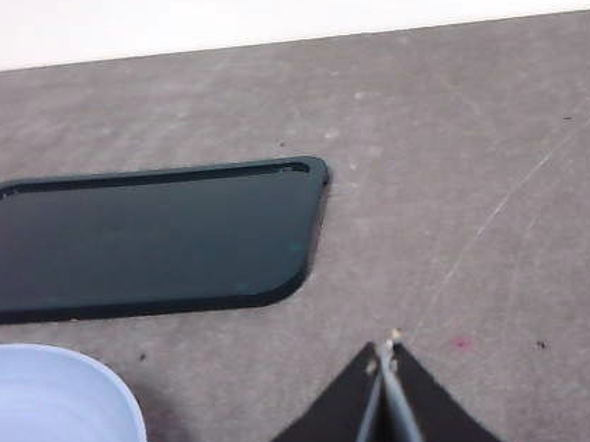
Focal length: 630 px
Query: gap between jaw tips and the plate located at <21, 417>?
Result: Approximately 24.4 cm.
